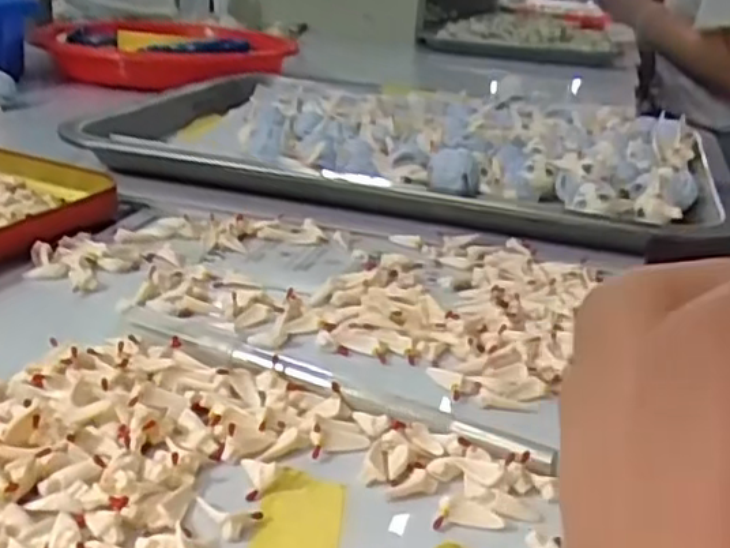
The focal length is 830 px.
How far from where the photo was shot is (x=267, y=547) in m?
0.191

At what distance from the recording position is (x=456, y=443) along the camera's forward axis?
22.1 centimetres

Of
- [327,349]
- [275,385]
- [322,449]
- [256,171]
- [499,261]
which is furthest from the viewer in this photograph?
[256,171]

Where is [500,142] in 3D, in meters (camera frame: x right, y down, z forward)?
(0.076, -0.074, 0.467)

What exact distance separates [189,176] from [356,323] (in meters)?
0.176

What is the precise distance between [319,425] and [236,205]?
0.229m

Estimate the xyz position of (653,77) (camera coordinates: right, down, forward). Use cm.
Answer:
(47.7, -32.6, 136.6)

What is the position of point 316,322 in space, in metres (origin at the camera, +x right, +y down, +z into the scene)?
(-0.017, 0.017, 0.292)

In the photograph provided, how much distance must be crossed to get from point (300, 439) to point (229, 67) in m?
0.492

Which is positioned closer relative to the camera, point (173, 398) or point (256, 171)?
point (173, 398)

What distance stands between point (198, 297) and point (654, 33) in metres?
1.135

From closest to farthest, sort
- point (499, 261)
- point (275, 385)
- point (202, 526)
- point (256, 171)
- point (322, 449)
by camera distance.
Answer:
point (202, 526) < point (322, 449) < point (275, 385) < point (499, 261) < point (256, 171)

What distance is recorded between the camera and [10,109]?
1.855 ft

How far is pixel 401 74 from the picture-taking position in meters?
1.105

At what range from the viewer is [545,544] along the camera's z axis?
190mm

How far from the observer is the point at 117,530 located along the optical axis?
0.186 metres

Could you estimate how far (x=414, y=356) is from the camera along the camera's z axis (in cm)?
27.7

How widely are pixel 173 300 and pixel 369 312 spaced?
71mm

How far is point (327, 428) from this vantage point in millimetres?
229

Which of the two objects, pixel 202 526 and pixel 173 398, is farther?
pixel 173 398

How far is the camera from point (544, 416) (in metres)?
0.250

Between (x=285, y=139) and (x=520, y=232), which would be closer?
(x=520, y=232)

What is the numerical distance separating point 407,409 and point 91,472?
86 millimetres
